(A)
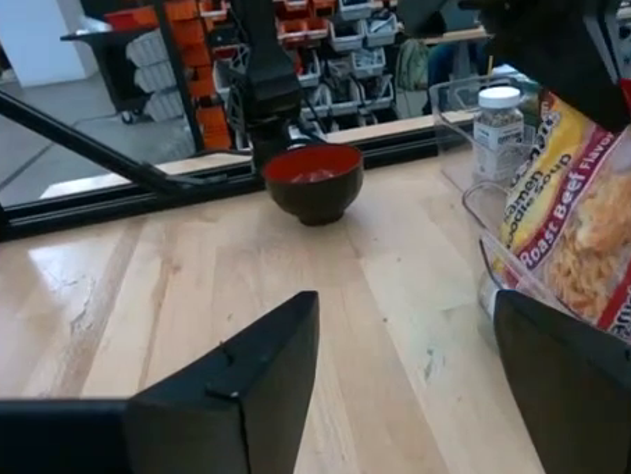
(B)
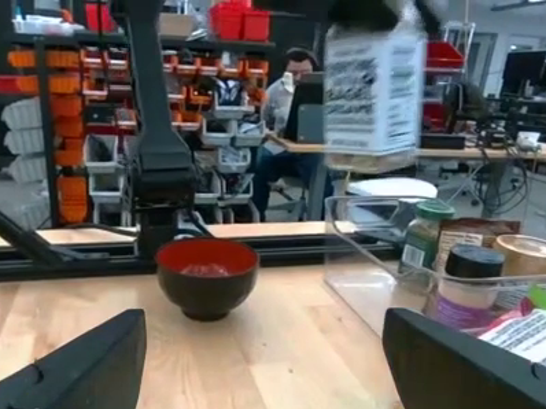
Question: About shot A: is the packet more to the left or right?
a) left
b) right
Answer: b)

